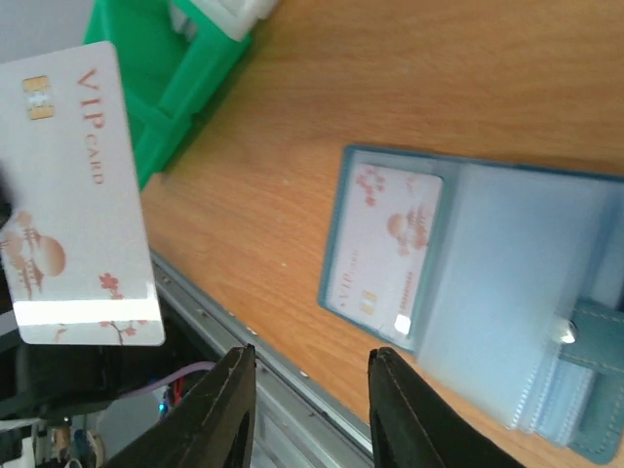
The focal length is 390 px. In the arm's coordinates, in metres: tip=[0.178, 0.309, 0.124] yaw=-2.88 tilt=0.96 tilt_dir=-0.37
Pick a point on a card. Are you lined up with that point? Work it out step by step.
Card: at (76, 262)
Spot straight below the gripper: (481, 323)
Gap right in the image ≈ -0.061 m
Gap up in the image ≈ 0.025 m
Image right, in the arm's axes = (cos(yaw), sin(yaw)) = (cos(-2.88), sin(-2.88)) = (-0.966, -0.259)
Image up, in the arm's axes = (-sin(yaw), cos(yaw)) = (0.259, -0.966)
Move = gap right × image right + gap up × image up = -0.061 × (-0.966, -0.259) + 0.025 × (0.259, -0.966) = (0.065, -0.008) m
Goal = tip + move = (0.178, 0.309) + (0.065, -0.008) = (0.243, 0.301) m
Distance to move = √(0.065² + (-0.008)²) = 0.065 m
Lined up (within 0.02 m)? 0.065 ≥ 0.02, so no
